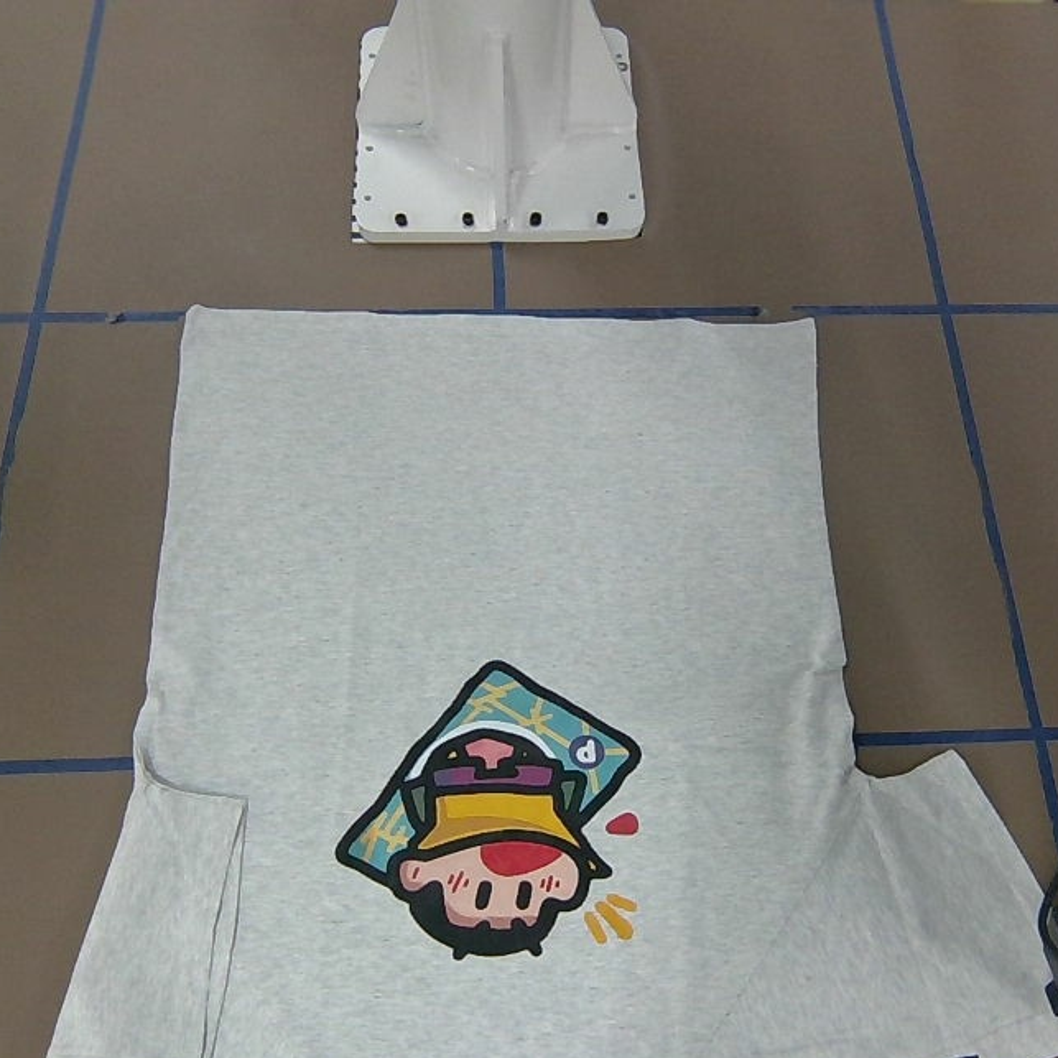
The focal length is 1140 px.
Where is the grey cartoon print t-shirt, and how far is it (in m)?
(501, 803), 0.813 m
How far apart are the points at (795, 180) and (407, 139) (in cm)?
36.9
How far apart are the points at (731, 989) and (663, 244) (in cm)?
65.0
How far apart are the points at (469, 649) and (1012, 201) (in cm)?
68.2
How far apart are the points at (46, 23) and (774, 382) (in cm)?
80.4
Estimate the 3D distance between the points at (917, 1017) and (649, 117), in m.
0.833
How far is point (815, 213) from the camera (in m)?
1.065
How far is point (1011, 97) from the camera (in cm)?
113.9
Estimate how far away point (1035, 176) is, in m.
1.097
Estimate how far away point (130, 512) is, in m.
0.900
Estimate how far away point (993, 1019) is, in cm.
75.9
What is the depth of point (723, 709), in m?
0.843
